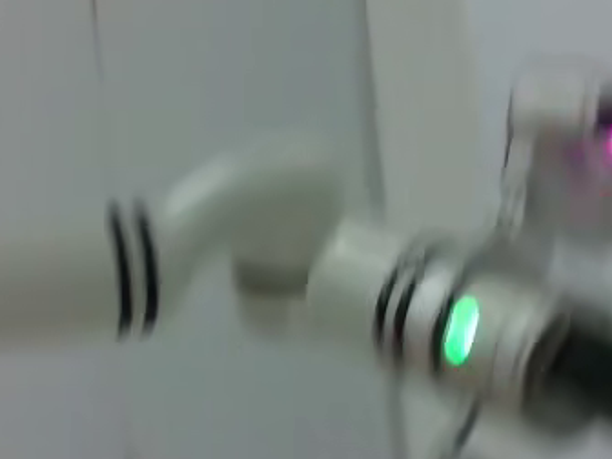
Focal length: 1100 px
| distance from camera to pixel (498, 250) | 41 cm |
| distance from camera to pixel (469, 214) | 112 cm |
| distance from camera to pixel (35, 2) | 143 cm |
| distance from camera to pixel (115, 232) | 47 cm |
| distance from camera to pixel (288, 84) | 145 cm |
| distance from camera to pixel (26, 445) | 133 cm |
